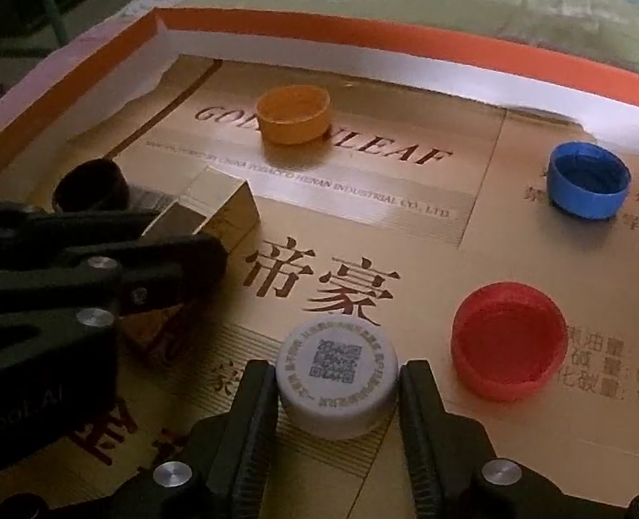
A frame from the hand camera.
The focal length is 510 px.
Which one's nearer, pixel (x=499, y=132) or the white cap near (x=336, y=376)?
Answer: the white cap near (x=336, y=376)
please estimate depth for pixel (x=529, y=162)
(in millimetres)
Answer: Depth: 180mm.
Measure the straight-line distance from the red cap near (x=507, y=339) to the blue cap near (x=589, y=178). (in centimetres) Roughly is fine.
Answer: About 8cm, straight-line.
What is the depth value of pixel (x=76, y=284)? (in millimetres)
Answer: I'd estimate 93mm.
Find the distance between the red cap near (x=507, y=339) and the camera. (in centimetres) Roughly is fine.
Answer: 12cm from the camera.
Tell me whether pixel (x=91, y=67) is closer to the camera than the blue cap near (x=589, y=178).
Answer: No.
